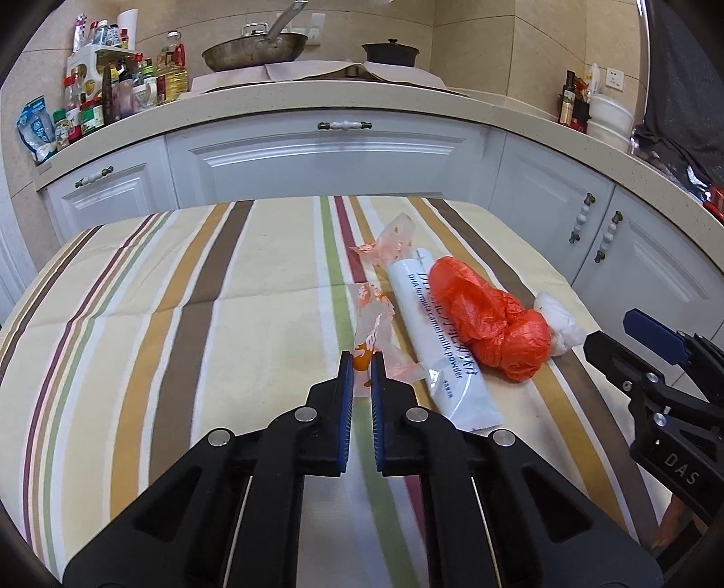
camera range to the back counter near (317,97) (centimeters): 45.4
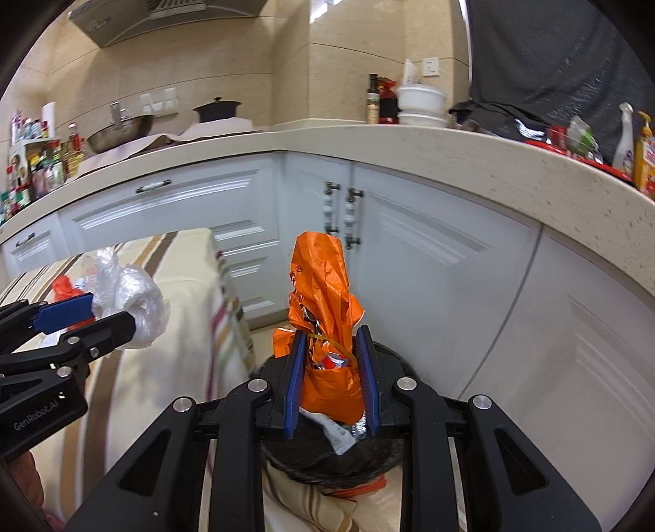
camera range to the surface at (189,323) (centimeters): 23.1
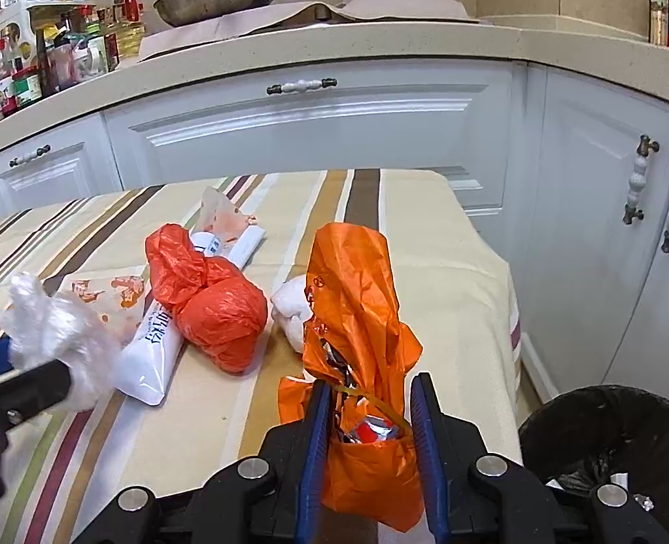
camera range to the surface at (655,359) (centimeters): 38.2
